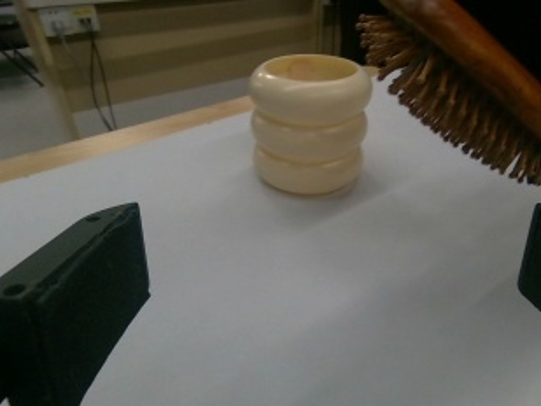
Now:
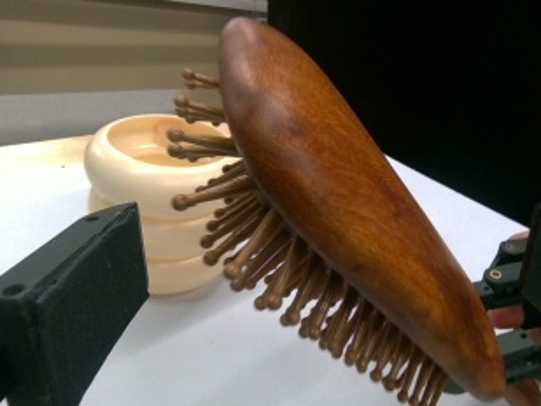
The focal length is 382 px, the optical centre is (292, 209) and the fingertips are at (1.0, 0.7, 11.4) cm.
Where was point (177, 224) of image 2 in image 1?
[323, 130]
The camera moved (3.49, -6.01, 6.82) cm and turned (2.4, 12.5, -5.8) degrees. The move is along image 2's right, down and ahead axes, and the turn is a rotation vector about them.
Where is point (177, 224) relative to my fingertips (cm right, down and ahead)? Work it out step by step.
Match in image 1: (323, 130)
Lens distortion: small
Corrected for the turn = (323, 130) rotated by (-2.4, -12.5, 5.8) degrees = (247, 146)
Disparity in y = 146 - 224 = -78 px
Pixels from centre = 146 - 209 = -63 px
Depth = (focal length × move down - pixels from centre × move ahead) / disparity = (382 × (-6.01) - (-63) × 6.82) / (-78) = (-2295.82 - (-429.66)) / (-78) = -1866.16 / (-78) = 23.9 cm
Right of the camera = (x - centre x) × depth / focal length = (177 - 292) × 23.9 / 382 = -7.2 cm
Down from the camera = (y - centre y) × depth / focal length = (224 - 209) × 23.9 / 382 = 0.9 cm
From the fingertips = (right, down, depth) - fingertips = (-7.2, 0.9, 23.9) - (1.0, 0.7, 11.4) = (-8.2, 0.2, 12.5) cm
If I closed now, would that point be between the fingertips? no
